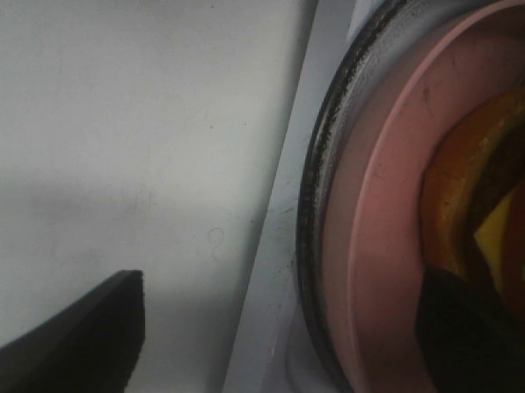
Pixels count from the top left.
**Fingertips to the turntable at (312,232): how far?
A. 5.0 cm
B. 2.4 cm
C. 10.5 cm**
A

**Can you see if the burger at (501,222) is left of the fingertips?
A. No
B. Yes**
A

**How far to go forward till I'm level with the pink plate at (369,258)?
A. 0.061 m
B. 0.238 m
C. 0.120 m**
A

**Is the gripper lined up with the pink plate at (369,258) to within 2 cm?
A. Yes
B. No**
B

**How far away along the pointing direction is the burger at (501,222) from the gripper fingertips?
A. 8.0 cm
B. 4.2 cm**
B

